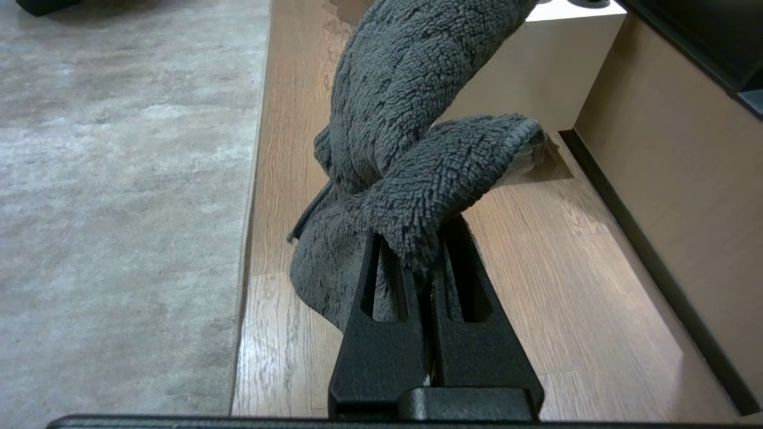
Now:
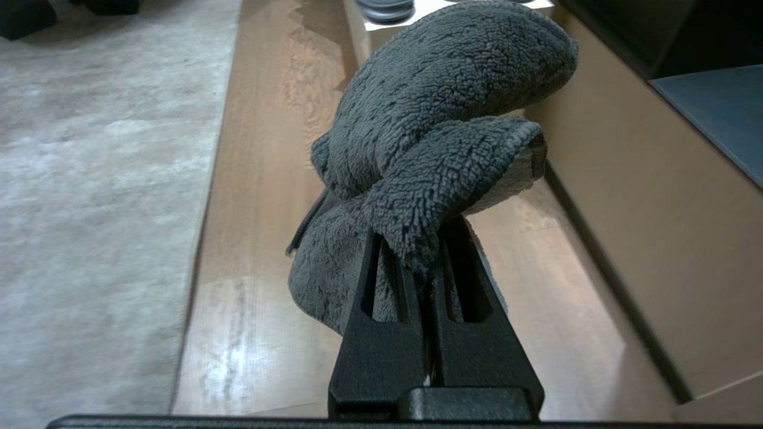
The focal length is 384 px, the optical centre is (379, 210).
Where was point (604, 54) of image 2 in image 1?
[678, 64]
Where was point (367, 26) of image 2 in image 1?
hidden
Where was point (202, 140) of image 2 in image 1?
[243, 129]
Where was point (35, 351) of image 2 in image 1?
[88, 337]
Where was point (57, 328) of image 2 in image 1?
[108, 314]
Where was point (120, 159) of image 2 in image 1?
[159, 144]
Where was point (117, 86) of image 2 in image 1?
[150, 69]
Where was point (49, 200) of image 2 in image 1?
[90, 183]
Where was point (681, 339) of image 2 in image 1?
[747, 349]
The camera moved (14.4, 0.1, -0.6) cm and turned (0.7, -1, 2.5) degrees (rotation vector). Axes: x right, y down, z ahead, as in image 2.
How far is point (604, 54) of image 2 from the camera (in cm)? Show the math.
Match in image 1: (678, 64)
Lens distortion: too large to triangulate
Estimated depth ≈ 71.1 cm
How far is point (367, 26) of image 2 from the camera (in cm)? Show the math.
Match in image 1: hidden, so can't triangulate
Estimated depth ≈ 75.8 cm
